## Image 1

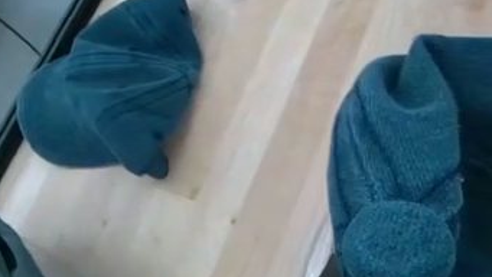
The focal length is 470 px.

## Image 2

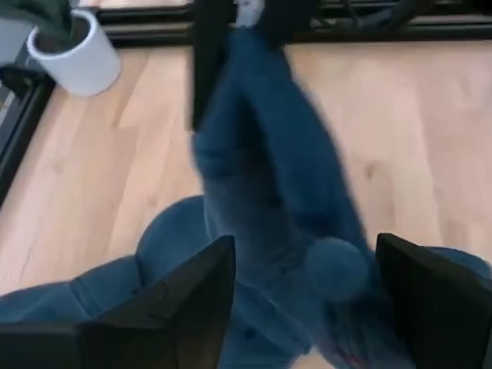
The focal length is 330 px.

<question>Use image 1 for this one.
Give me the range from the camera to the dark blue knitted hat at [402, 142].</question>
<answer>0.079 m</answer>
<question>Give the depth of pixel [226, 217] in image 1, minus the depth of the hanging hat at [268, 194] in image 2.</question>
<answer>0.292 m</answer>
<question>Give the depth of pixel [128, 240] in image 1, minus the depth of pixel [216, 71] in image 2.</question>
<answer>0.338 m</answer>
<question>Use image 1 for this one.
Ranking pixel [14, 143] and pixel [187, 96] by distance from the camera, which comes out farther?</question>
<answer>pixel [14, 143]</answer>
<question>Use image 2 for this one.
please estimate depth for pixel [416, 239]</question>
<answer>0.346 m</answer>
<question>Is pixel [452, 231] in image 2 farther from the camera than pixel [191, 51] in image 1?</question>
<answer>no</answer>
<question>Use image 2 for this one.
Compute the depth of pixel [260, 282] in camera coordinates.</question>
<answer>0.124 m</answer>
